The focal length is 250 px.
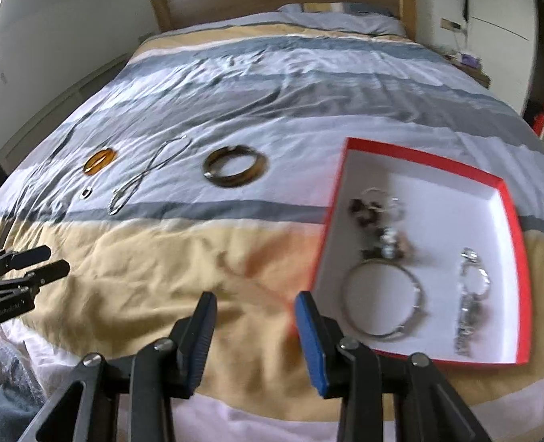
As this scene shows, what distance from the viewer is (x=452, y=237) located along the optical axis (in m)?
0.200

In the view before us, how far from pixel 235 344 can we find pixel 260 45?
105.4 cm

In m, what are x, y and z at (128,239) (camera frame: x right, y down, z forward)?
(-0.160, 0.020, 0.241)

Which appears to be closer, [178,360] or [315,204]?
[178,360]

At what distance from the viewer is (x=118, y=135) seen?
0.435 metres

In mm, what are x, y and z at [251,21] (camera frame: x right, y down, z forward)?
(-93, -1159, 1077)

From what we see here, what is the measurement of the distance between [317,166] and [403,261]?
0.479 feet

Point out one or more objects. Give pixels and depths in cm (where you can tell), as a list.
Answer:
- small silver ring (86, 192)
- bed (260, 84): 48.7 cm
- red box (516, 244)
- thin silver necklace (137, 180)
- amber-orange bangle (99, 160)
- thin silver bangle (382, 302)

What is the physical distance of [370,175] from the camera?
0.854ft

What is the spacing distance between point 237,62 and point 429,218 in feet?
2.390

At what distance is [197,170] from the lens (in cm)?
30.4

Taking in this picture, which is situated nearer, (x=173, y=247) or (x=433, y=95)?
(x=173, y=247)

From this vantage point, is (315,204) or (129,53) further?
(129,53)

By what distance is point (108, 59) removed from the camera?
1359mm

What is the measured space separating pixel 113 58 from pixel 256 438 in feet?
7.859

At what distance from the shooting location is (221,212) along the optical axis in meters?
0.252

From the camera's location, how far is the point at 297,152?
0.303 metres

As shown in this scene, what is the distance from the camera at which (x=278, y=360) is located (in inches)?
6.16
